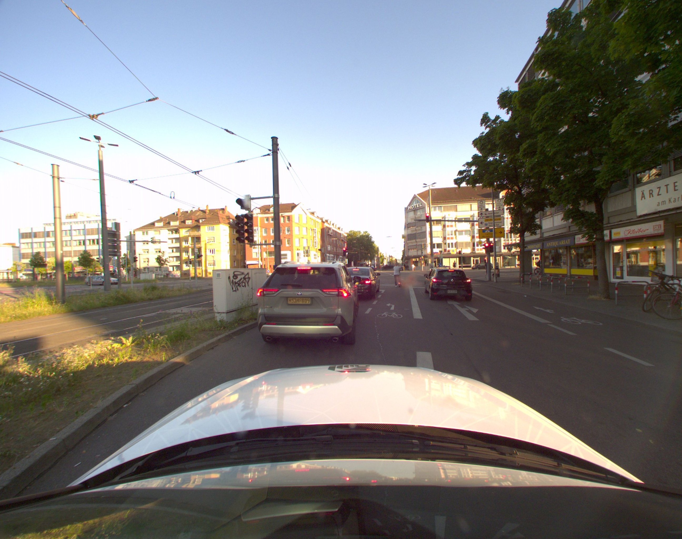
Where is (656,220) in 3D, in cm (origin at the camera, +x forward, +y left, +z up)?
(1073, -1305, 197)

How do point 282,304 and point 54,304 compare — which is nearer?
point 282,304

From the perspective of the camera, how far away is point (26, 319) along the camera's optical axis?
28.9ft

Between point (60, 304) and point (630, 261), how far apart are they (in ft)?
96.3

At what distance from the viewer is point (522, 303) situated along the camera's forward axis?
9.92 metres

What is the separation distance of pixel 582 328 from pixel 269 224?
71.7 metres

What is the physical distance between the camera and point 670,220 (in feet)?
36.0

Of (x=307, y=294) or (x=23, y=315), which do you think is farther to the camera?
(x=23, y=315)

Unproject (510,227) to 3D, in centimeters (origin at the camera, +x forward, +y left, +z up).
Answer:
(1900, -1227, 294)

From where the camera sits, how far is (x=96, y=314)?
31.3ft

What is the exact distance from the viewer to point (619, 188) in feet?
53.9

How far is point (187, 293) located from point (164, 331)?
42.4 ft

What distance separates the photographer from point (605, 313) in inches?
297

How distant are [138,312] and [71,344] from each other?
477 centimetres

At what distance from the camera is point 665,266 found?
11.8m

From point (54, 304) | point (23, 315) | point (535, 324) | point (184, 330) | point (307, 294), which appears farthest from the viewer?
point (54, 304)

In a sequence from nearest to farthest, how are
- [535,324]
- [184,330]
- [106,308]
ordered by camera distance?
[184,330]
[535,324]
[106,308]

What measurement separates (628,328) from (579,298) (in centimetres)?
495

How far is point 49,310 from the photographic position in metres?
10.2

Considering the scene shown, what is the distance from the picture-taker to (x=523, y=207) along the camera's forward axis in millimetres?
16426

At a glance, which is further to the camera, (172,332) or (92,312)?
(92,312)

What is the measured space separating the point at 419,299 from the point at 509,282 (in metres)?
12.1

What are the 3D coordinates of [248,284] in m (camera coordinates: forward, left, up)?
(7.42, 2.82, -0.48)
